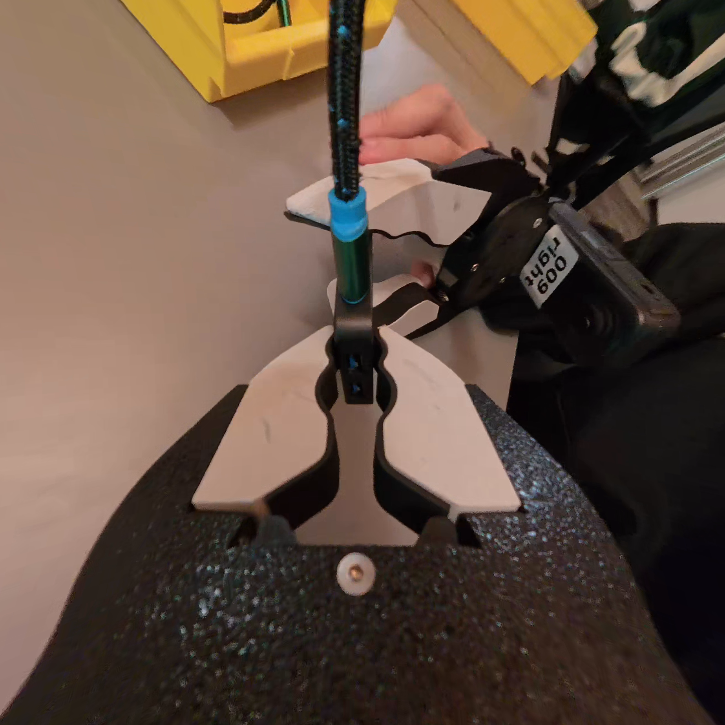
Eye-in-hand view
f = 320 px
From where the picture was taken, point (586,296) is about 0.161 m away.
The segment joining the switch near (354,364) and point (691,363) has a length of 0.339 m.
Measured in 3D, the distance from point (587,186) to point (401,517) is 1.192 m.
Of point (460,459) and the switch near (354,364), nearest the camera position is point (460,459).
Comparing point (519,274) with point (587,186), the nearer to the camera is point (519,274).
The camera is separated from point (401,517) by 0.075 m.
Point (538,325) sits 0.343 m from the camera.
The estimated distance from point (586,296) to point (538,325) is 0.198 m.
